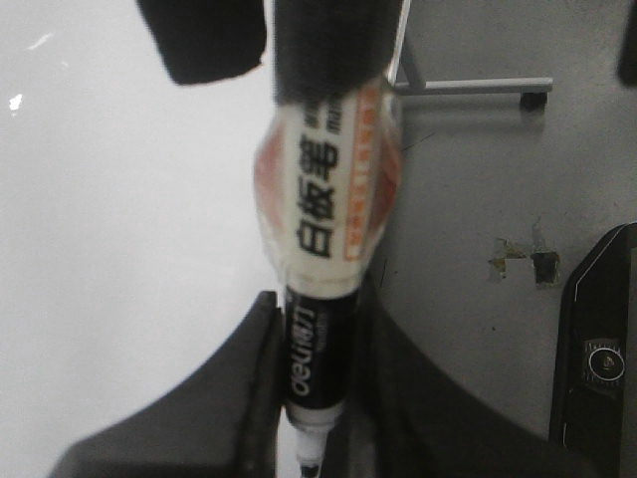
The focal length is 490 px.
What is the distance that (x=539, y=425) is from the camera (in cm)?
92.0

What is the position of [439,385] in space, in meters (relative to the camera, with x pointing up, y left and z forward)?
(-0.027, -0.019, 0.079)

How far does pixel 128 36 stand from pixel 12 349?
225 millimetres

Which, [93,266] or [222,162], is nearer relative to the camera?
[93,266]

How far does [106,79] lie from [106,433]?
33.5 centimetres

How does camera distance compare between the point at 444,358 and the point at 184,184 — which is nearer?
the point at 184,184

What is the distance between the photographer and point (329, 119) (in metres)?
0.073

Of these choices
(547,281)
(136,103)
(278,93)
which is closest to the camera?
(278,93)

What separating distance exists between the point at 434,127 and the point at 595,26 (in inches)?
16.54

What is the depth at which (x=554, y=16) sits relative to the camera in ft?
3.856

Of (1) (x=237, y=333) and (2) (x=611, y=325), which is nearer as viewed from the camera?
(1) (x=237, y=333)

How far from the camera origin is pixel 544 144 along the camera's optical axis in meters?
1.087

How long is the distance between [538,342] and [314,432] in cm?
98.3

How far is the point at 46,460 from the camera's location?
30.9 cm

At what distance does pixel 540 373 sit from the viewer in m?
0.948

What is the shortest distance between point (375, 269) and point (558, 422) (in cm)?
47.3

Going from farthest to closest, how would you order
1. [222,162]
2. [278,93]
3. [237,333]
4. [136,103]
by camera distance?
[222,162] > [136,103] > [237,333] > [278,93]

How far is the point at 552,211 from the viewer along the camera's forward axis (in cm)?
103.5

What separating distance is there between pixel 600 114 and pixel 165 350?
105.7 cm

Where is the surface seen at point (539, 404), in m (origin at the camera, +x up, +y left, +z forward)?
(-0.355, -0.418, 0.931)

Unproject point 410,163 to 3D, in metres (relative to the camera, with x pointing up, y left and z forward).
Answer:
(0.130, -0.224, 1.197)

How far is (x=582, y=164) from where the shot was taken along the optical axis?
104.2cm

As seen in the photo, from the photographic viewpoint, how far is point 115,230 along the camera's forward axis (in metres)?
0.343
